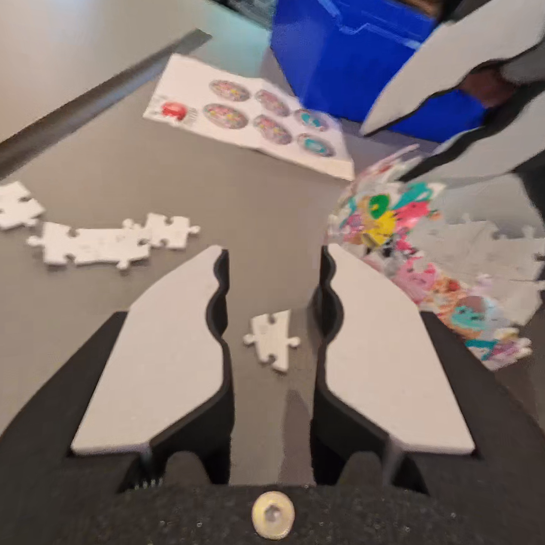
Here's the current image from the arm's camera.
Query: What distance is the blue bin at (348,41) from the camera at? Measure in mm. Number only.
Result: 368
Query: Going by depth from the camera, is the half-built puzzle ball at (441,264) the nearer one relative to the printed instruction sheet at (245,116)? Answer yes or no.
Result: Yes.
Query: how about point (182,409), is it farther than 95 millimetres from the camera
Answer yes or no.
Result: No.
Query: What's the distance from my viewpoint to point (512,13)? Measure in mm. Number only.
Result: 149
